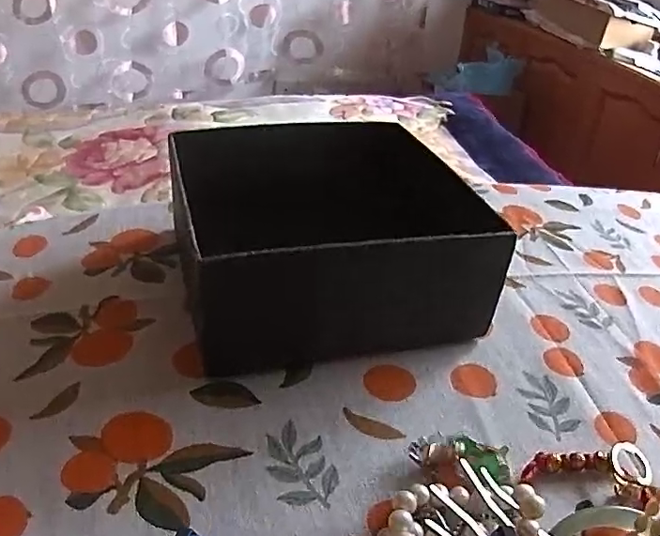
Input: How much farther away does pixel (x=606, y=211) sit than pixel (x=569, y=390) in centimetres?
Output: 16.4
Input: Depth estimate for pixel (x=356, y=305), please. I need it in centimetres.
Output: 22.0
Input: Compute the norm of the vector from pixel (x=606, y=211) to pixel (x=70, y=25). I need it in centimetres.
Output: 191.4
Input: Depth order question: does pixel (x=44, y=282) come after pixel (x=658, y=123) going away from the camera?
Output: no
